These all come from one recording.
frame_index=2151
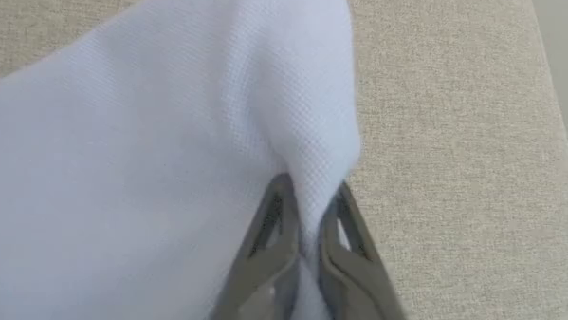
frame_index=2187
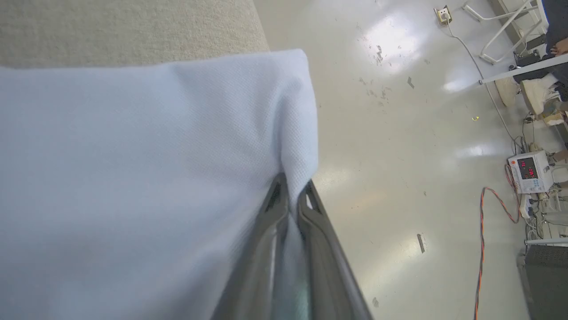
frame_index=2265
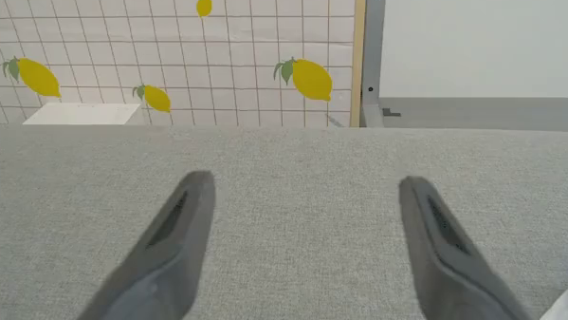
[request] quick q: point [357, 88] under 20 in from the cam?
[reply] No.
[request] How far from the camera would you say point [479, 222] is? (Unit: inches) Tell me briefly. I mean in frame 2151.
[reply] 10.0 in.
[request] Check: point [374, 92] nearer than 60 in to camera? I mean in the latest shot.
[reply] Yes.
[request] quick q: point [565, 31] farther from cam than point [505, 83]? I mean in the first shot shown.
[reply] Yes.
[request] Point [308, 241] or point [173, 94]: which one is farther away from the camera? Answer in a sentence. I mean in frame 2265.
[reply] Point [173, 94] lies farther out.
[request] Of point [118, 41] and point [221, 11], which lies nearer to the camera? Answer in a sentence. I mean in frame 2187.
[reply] Point [118, 41] is closest.
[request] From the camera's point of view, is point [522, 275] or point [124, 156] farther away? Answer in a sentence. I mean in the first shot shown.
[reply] Point [522, 275] is more distant.
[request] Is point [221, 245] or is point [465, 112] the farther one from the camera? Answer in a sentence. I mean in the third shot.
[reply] That would be point [465, 112].
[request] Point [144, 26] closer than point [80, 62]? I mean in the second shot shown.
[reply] No.
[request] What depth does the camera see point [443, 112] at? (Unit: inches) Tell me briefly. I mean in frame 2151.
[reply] Depth: 10.6 in.
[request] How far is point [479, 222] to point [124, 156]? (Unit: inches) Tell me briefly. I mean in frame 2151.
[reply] Around 7.8 in.
